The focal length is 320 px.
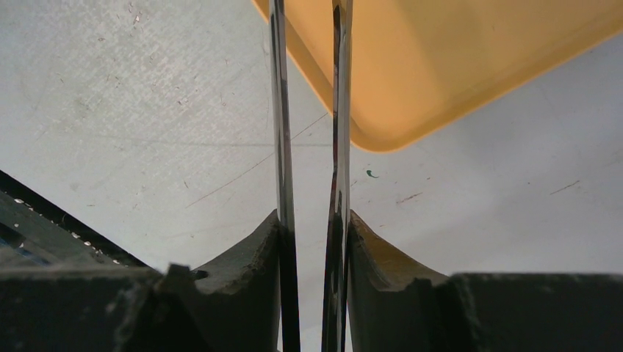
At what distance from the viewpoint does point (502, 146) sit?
0.260 metres

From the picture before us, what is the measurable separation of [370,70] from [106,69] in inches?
7.23

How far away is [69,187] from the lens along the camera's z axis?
0.901 ft

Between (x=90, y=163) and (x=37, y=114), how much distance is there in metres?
0.050

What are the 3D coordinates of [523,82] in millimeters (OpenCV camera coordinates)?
(144, -65, 215)

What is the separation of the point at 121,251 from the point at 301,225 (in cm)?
18.9

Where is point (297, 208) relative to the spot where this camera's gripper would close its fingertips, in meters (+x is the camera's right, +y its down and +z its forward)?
(-0.014, 0.012, 0.145)

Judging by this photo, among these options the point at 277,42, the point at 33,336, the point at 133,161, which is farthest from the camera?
the point at 133,161

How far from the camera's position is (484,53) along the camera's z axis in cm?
21.4

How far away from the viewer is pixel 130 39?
20.7 centimetres

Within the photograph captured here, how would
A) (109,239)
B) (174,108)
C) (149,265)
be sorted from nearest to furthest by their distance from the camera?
1. (174,108)
2. (109,239)
3. (149,265)

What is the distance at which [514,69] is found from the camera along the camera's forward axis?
22.0 cm

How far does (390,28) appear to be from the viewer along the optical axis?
20.4 centimetres

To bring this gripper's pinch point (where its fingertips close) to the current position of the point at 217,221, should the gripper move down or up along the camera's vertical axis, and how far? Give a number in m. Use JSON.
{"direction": "down", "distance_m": 0.025}

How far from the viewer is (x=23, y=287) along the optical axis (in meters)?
0.034

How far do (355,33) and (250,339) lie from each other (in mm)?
190

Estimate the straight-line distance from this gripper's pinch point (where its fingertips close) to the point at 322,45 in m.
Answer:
0.121

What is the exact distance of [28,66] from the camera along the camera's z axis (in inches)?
8.50

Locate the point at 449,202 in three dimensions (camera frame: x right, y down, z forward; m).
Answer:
(0.126, 0.024, 0.293)

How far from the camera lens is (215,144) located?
0.834 feet

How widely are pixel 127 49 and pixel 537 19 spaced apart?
0.271 meters

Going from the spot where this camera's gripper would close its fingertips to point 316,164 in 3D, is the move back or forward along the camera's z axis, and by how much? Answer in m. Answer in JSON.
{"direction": "forward", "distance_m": 0.117}

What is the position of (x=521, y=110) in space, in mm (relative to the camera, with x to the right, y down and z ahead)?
(160, -51, 242)

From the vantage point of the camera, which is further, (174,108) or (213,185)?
(213,185)

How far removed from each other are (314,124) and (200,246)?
0.177 metres

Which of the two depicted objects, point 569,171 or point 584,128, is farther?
point 569,171
